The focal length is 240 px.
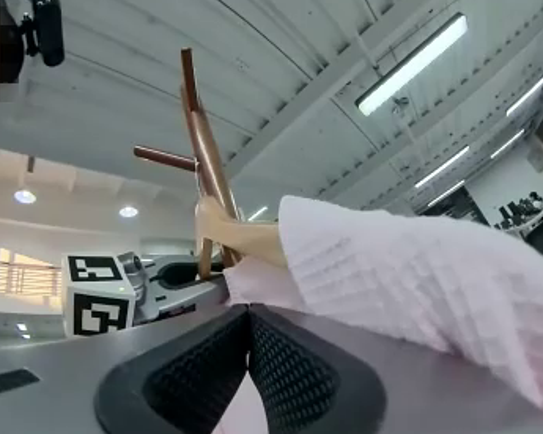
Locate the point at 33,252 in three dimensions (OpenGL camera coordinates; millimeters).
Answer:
(-4082, -783, -3054)

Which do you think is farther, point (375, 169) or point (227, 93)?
point (375, 169)

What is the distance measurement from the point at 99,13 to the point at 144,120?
31.26 inches

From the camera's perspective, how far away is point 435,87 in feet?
7.66

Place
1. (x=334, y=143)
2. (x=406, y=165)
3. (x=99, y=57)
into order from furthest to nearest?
(x=406, y=165), (x=334, y=143), (x=99, y=57)

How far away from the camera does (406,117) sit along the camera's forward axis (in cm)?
266.9

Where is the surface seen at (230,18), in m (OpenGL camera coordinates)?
(-0.227, 1.173, -1.104)

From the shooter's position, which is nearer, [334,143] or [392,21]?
[392,21]

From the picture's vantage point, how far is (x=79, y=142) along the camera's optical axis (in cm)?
118.4

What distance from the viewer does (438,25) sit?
60.33 inches

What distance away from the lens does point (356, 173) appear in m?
3.37

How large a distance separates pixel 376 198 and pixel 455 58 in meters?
2.79

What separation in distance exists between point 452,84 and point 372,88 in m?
1.84

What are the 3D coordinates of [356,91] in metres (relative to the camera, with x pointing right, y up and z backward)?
(0.829, 1.160, -2.014)

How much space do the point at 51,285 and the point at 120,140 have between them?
3.58 metres

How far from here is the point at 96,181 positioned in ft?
10.54

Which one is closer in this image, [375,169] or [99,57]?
[99,57]

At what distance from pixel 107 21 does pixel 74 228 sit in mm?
4217

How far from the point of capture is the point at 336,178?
3.46 m

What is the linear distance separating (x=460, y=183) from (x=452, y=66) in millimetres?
2817

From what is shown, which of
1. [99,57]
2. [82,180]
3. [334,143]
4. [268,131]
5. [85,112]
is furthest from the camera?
[82,180]

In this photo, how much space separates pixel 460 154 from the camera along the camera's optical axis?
3.52 meters

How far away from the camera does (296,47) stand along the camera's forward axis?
4.721 feet
